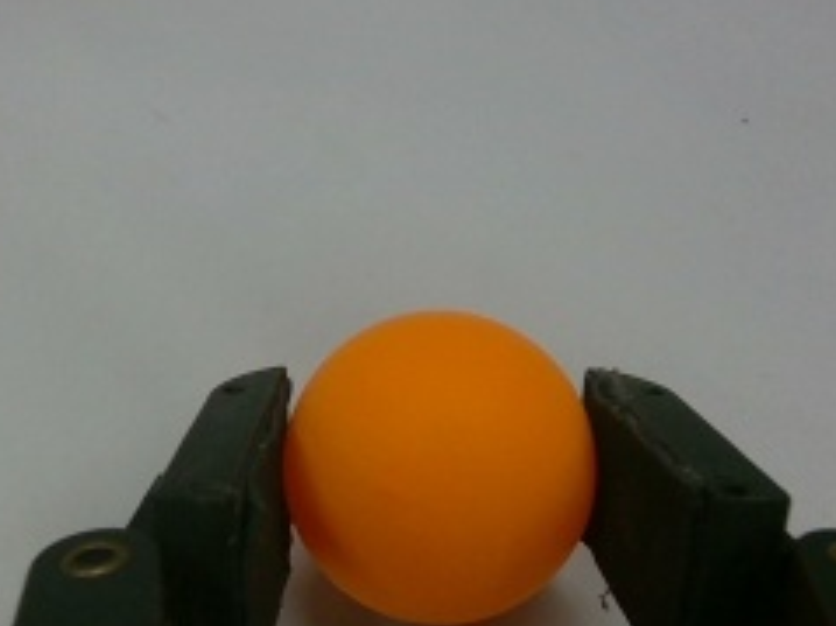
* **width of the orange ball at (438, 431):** 3.2 cm
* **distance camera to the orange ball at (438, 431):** 7.0 cm
